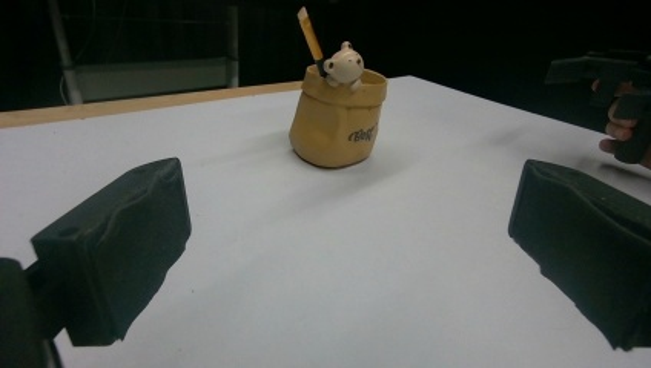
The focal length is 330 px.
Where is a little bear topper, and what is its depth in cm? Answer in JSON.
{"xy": [344, 65], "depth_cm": 25.2}
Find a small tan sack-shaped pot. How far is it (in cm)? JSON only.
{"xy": [333, 132], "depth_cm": 28.5}
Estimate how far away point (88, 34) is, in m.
1.547
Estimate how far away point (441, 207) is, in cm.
27.5
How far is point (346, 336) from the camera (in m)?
0.161
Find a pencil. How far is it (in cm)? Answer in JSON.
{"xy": [320, 62], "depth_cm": 26.3}
